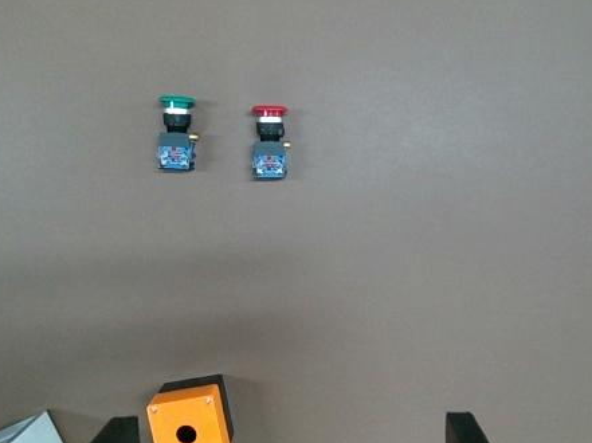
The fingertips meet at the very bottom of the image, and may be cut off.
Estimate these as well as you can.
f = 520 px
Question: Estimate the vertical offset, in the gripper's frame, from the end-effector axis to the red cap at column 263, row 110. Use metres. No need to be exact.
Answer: up by 0.15

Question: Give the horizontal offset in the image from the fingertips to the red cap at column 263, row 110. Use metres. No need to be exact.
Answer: left by 0.05

